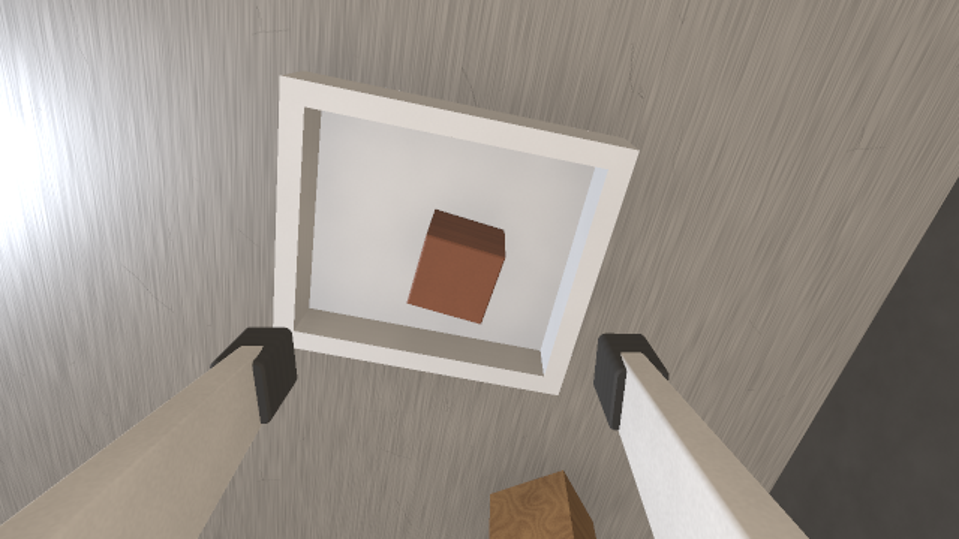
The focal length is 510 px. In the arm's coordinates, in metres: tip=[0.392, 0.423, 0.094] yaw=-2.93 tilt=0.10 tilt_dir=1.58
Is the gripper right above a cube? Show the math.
Cube: pixel (457, 267)
Going straight down, the gripper lands at: (459, 267)
Gap right in the image ≈ -0.001 m
Gap up in the image ≈ 0.000 m
Image right, in the arm's axes = (cos(yaw), sin(yaw)) = (cos(-2.93), sin(-2.93)) = (-0.978, -0.210)
Image up, in the arm's axes = (-sin(yaw), cos(yaw)) = (0.210, -0.978)
Move = gap right × image right + gap up × image up = -0.001 × (-0.978, -0.210) + 0.000 × (0.210, -0.978) = (0.001, 0.000) m
New position = tip + move = (0.392, 0.423) + (0.001, 0.000) = (0.393, 0.423) m
Distance to move = √(0.001² + 0.000²) = 0.001 m
Lined up (within 0.02 m)? 0.001 < 0.02, so yes
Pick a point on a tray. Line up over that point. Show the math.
Tray: pixel (387, 205)
Going straight down, the gripper lands at: (459, 267)
Gap right in the image ≈ -0.028 m
Gap up in the image ≈ 0.011 m
Image right, in the arm's axes = (cos(yaw), sin(yaw)) = (cos(-2.93), sin(-2.93)) = (-0.978, -0.210)
Image up, in the arm's axes = (-sin(yaw), cos(yaw)) = (0.210, -0.978)
Move = gap right × image right + gap up × image up = -0.028 × (-0.978, -0.210) + 0.011 × (0.210, -0.978) = (0.030, -0.005) m
New position = tip + move = (0.392, 0.423) + (0.030, -0.005) = (0.422, 0.418) m
Distance to move = √(0.030² + (-0.005)²) = 0.030 m
Lined up before the move (within 0.02 m)? 0.030 ≥ 0.02, so no
